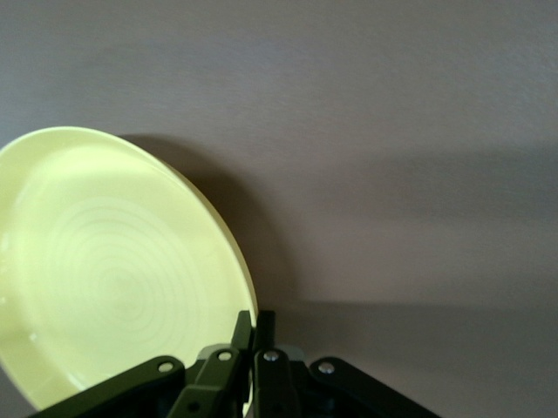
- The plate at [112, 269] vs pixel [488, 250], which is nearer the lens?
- pixel [488, 250]
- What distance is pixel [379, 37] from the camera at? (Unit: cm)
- approx. 14 cm
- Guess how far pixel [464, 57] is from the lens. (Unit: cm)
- approx. 13 cm
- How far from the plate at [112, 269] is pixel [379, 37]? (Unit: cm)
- approx. 18 cm
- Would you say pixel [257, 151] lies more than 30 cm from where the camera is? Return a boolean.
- false
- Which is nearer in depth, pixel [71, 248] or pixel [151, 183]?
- pixel [151, 183]
